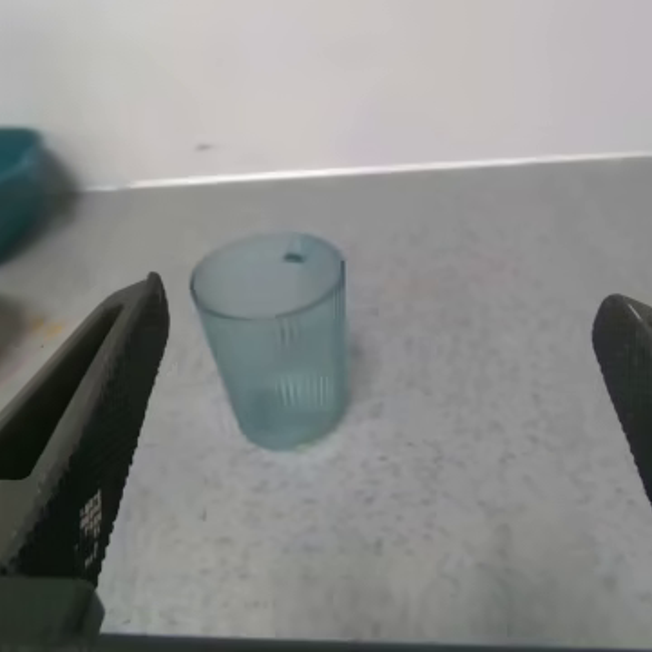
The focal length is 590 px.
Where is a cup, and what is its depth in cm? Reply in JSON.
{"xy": [270, 279], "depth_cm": 36.8}
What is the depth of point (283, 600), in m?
0.28
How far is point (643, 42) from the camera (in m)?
0.58
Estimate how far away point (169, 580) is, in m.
0.30
